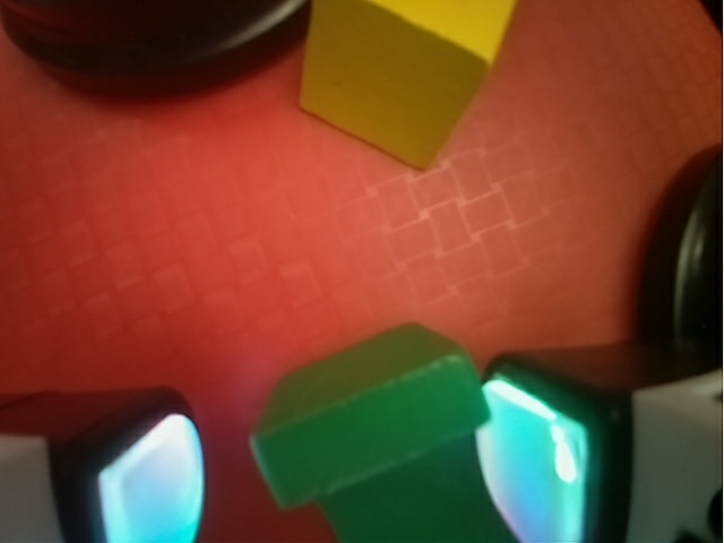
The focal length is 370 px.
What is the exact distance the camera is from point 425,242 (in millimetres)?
78

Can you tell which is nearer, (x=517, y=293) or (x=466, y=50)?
(x=466, y=50)

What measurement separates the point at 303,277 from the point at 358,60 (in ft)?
0.134

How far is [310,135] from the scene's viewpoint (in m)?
0.078

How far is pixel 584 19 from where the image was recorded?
0.276ft

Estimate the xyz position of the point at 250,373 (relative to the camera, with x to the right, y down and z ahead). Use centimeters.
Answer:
(-1.9, 1.9, 7.4)

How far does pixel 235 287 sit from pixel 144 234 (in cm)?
2.2

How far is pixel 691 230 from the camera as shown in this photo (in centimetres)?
6.9

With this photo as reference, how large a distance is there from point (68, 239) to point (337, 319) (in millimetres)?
59

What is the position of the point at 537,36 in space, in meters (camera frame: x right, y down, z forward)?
(0.046, -0.057, 0.083)

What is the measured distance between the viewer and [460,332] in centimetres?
7.6

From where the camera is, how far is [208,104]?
0.256 feet

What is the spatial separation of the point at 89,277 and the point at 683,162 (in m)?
0.138

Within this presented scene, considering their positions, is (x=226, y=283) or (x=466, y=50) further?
(x=226, y=283)

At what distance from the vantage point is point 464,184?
7.9 cm

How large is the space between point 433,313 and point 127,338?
2.46 inches

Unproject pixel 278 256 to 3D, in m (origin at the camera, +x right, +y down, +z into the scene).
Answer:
(-0.013, -0.004, 0.076)

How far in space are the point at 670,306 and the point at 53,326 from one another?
12.5 centimetres

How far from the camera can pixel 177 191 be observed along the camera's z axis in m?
0.076

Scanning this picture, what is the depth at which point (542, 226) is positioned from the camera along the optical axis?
79mm

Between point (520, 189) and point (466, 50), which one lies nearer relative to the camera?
point (466, 50)
